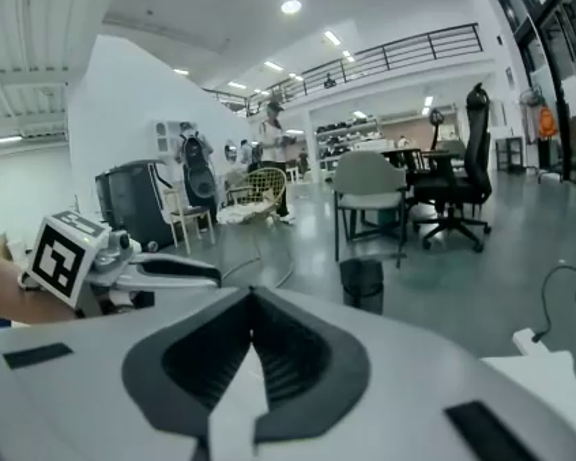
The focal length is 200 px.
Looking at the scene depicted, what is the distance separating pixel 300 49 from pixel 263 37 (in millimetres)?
1437

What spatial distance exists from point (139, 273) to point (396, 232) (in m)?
2.02

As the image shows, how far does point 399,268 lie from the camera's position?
1.39 m

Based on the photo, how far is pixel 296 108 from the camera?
17.431ft

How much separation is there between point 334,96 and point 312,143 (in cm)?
148.0

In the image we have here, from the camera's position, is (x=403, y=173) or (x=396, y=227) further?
(x=396, y=227)

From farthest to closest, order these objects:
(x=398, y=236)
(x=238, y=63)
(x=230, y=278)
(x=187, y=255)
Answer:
(x=238, y=63) > (x=187, y=255) > (x=398, y=236) > (x=230, y=278)

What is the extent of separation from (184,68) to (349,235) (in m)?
8.31

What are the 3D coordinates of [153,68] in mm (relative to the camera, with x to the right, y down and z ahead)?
(-2407, -2849, 2474)

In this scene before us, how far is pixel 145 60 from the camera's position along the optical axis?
2297 mm

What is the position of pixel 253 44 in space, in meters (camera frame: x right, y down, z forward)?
(-0.952, -6.128, 5.030)

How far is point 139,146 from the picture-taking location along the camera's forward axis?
2580 millimetres

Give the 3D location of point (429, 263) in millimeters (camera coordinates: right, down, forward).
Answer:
(972, 260, 1338)

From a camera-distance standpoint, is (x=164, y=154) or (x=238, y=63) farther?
(x=238, y=63)

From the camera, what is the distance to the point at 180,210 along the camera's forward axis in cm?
184.8

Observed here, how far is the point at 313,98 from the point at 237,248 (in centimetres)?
496.1

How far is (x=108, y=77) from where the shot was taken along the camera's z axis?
1840mm

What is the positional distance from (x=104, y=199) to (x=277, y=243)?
218.7cm

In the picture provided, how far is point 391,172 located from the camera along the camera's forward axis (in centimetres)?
113.8

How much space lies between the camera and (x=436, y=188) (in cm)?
137.9

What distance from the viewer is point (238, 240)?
2.32m

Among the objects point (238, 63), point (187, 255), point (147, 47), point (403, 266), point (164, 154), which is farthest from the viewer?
point (238, 63)

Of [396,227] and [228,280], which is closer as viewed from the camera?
[228,280]
